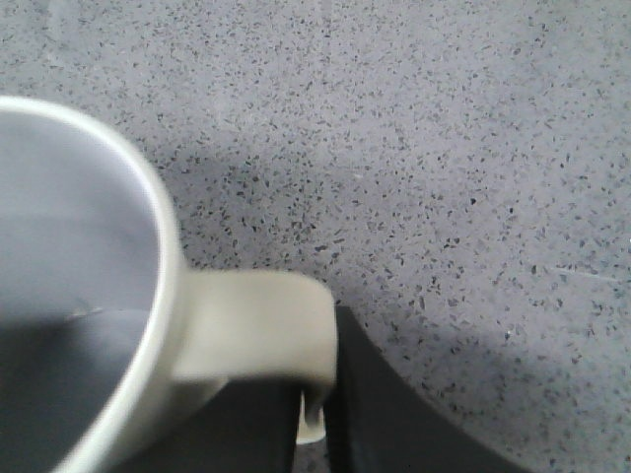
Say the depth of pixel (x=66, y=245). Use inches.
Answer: Close to 5.9 in.
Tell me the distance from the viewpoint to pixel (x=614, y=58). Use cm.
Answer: Pixel (x=614, y=58) sits about 23.5 cm away.
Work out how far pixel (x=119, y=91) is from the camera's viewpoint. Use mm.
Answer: Approximately 233 mm.
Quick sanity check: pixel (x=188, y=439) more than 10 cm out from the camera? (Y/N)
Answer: N
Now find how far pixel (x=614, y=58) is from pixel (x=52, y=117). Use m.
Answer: Around 0.246 m.
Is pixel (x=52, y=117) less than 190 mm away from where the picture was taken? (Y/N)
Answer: Y
